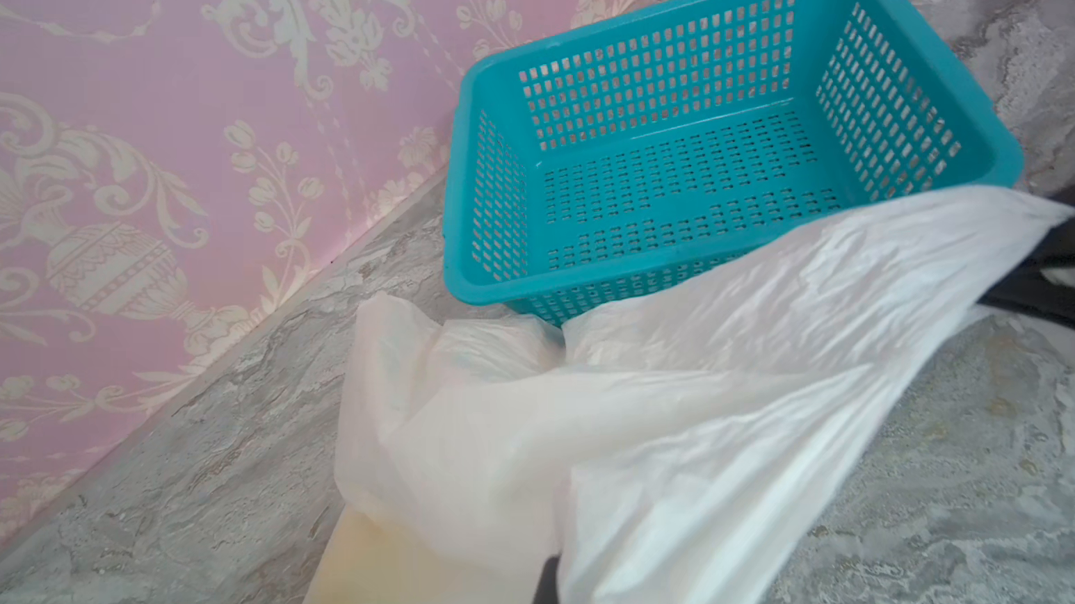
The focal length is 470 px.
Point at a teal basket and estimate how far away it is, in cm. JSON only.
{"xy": [653, 138], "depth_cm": 48.2}
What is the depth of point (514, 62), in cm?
43.6
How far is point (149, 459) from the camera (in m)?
0.440
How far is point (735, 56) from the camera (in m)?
0.435
